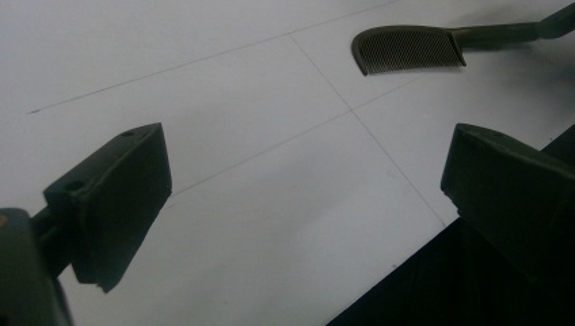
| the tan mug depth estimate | can't see any tan mug |
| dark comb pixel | 412,48 |
